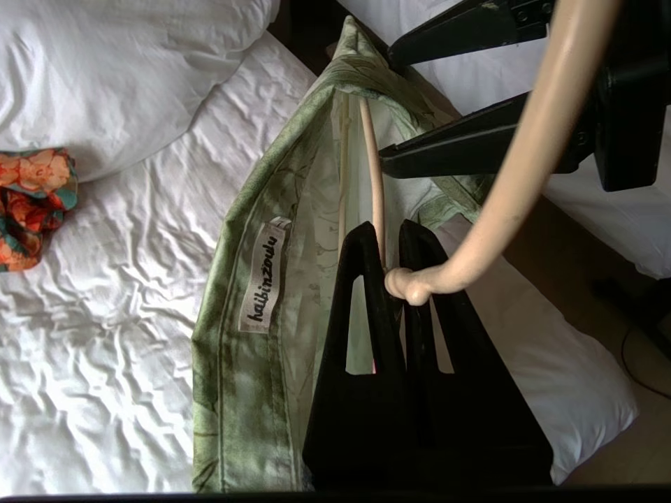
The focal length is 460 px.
### Tell me how far it is between pixel 49,251 and pixel 252,34. [cm] Return JSON.
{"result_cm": 68.7}

### Tell me how far it is between pixel 268,57 and pixel 94,96. [cm] Return JSON.
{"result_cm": 45.7}

### Tell me how far it is between pixel 651,453 and pixel 178,144. [cm] Return JSON.
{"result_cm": 155.4}

### Now determine: pixel 252,34 or pixel 49,251, which is farther from the camera? Return JSON.
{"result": "pixel 252,34"}

### Which lies at the greater depth: pixel 94,96 or pixel 268,57? Return JSON.
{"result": "pixel 268,57"}

### From where the camera sits, does pixel 178,144 lie nearer than pixel 651,453? Return JSON.
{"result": true}

